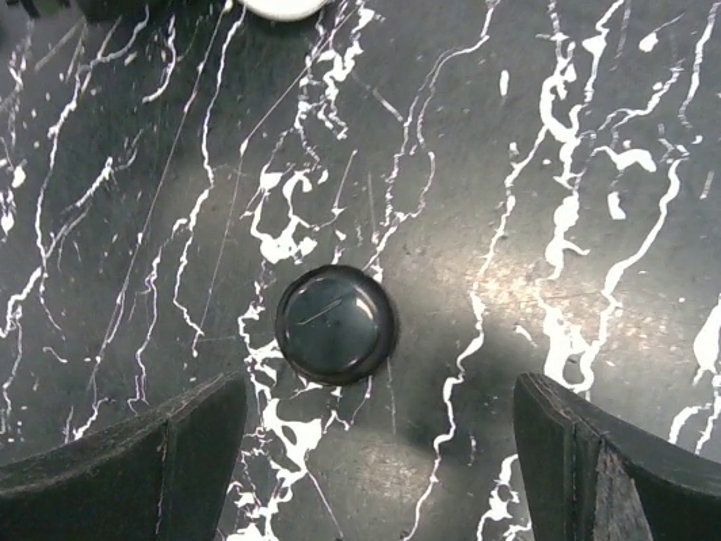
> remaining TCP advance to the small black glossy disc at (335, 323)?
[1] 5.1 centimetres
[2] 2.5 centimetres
[1]
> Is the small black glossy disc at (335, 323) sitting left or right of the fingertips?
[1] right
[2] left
[2]
